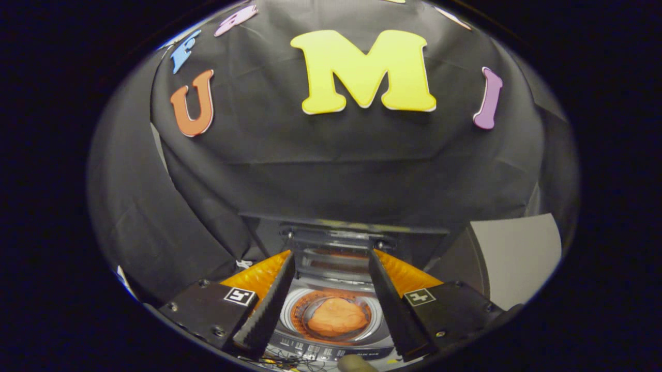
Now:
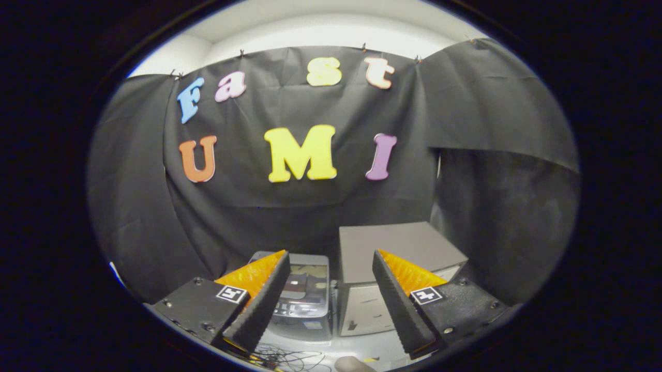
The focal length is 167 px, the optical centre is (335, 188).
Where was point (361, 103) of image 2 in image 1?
hidden
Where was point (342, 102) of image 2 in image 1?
hidden
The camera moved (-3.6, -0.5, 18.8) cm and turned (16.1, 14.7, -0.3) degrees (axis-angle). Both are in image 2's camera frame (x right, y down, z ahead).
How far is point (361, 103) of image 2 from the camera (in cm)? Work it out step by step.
In image 1: hidden, so can't triangulate
Estimated depth ≈ 54.0 cm
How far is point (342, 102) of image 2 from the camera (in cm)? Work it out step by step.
In image 1: hidden, so can't triangulate
Estimated depth ≈ 54.0 cm
